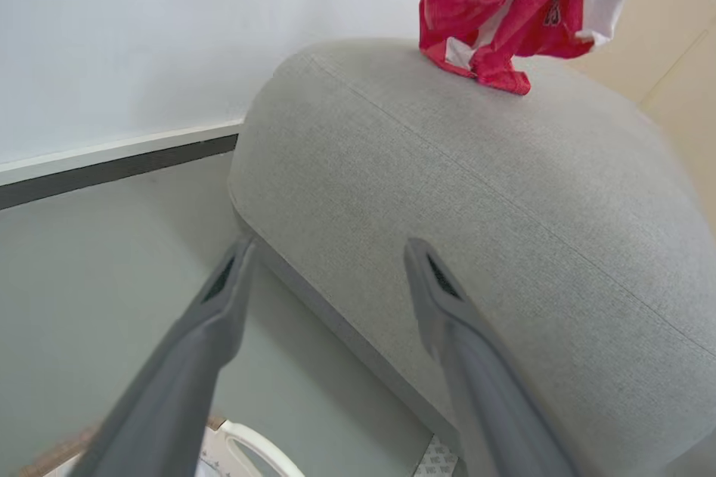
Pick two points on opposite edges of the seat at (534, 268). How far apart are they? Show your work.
Real span ≈ 50.9 cm
Edge pixels: (311, 47), (705, 437)
Span in pixels = √((705 − 311)² + (437 − 47)²) = 554 px
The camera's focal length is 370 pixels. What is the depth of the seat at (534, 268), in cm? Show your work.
Depth = focal length × real span / span in pixels = 370 × 50.9 / 554 = 34.0 cm
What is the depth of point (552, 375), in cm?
30.8
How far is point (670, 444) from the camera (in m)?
0.285
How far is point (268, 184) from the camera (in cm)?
43.9
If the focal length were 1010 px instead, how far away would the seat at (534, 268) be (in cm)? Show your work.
Depth = focal length × real span / span in pixels = 1010 × 50.9 / 554 = 92.8 cm
